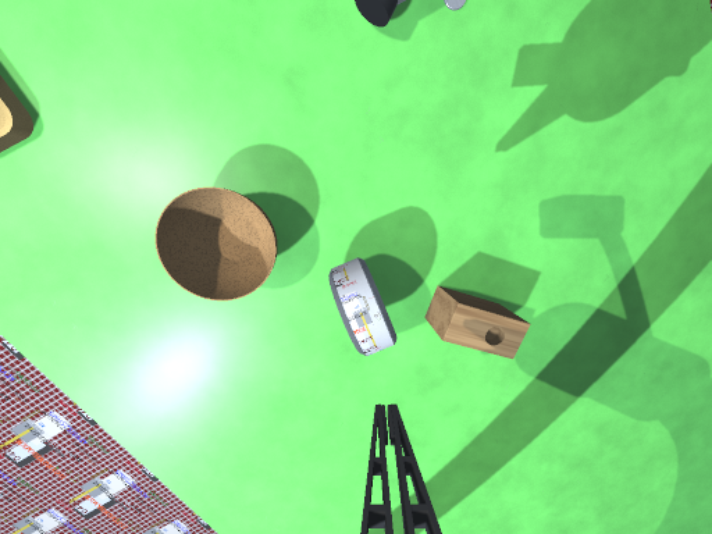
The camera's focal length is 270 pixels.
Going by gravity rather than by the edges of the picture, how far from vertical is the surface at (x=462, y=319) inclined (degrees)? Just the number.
89
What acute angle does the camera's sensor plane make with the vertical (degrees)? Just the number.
75
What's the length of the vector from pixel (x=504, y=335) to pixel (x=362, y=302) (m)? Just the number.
0.153
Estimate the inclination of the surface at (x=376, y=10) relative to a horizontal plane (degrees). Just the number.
89
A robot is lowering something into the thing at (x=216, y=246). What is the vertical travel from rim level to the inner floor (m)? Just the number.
0.047
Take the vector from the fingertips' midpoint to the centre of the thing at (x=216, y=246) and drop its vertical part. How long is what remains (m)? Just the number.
0.127
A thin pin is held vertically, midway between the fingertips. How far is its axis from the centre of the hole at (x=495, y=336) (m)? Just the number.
0.136
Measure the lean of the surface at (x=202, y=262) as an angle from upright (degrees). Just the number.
36
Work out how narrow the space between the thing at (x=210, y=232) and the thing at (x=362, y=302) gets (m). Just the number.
0.047
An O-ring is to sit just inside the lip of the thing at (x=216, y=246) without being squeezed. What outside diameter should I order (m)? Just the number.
0.091
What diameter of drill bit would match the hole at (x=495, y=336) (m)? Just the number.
0.020
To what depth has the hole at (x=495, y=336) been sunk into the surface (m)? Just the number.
0.010
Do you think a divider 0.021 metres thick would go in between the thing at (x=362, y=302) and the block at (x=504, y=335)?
Yes.
